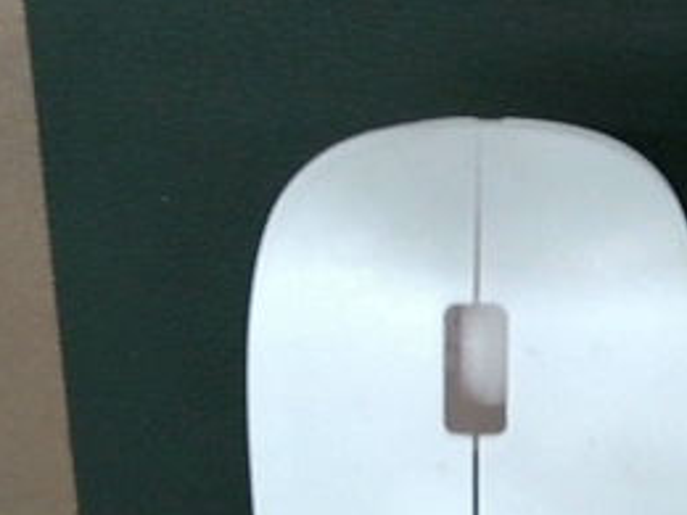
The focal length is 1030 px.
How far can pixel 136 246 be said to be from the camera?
7.01 inches

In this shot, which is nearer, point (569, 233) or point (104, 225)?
point (569, 233)

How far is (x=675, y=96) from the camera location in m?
0.150

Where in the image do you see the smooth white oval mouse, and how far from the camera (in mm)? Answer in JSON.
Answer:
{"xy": [479, 484], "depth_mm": 123}

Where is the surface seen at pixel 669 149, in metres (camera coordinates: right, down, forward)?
(0.050, -0.017, 0.152)

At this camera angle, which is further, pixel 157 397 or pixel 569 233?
pixel 157 397

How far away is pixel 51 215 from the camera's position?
18.1cm

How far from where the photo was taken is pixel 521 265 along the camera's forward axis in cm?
11.8

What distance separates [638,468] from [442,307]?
1.21 inches

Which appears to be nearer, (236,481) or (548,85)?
(548,85)

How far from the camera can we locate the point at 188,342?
17.9 cm

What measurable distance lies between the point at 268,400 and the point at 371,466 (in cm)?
1.5

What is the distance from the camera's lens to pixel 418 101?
16.1cm

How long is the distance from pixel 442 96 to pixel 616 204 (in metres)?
0.049

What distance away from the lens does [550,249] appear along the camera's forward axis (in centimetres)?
11.8

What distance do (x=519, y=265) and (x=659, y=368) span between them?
0.021 m

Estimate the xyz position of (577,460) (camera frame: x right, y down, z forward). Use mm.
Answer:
(28, 24, 120)

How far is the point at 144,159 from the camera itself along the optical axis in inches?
6.89
